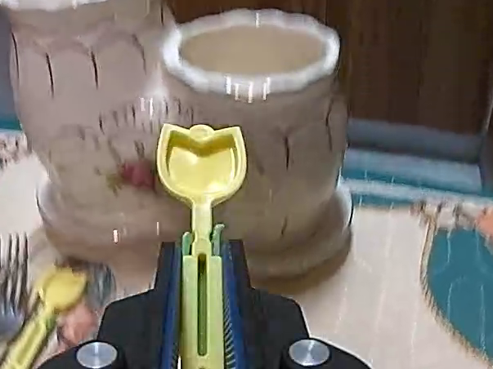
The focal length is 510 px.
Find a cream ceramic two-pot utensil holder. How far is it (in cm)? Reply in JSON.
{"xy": [227, 86], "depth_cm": 20.3}
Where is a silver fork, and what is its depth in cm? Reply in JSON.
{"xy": [9, 292], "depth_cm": 26.3}
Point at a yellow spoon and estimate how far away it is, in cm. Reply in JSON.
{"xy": [60, 288], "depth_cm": 26.2}
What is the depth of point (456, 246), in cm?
26.3
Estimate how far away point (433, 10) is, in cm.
97.3
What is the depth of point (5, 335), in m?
0.23
